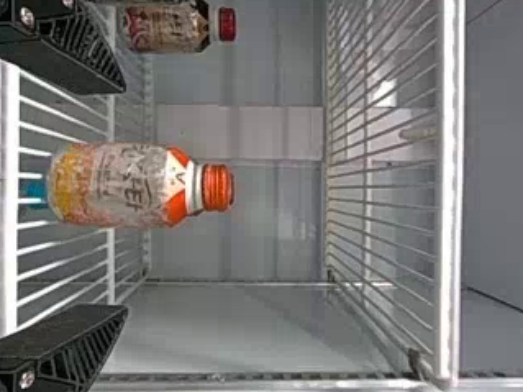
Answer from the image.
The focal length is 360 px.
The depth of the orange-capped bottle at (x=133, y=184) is 25.5 cm.
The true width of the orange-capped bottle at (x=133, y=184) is 6.2 cm.
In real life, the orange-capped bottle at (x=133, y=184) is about 13.6 cm long.
